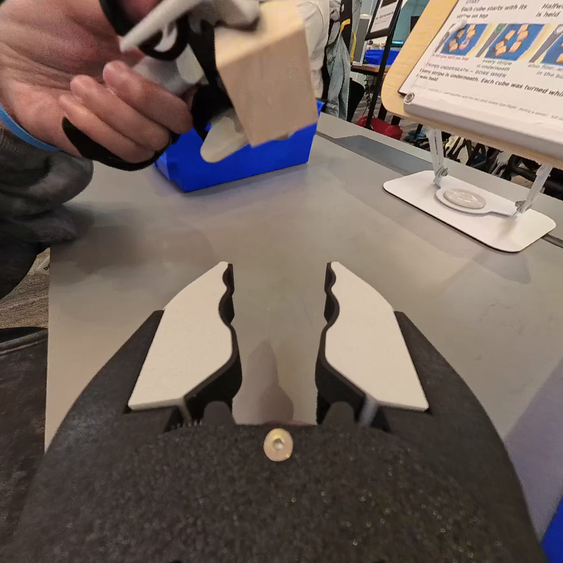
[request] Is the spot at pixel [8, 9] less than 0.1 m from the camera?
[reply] Nope
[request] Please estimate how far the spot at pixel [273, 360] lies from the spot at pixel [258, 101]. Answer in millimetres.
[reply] ~172 mm
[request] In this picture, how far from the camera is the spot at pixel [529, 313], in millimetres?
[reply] ~243 mm
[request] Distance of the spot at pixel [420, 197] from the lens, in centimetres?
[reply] ~40.2 cm
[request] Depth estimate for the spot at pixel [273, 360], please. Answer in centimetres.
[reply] ~19.5 cm
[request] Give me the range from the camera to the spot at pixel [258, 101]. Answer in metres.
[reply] ~0.112 m
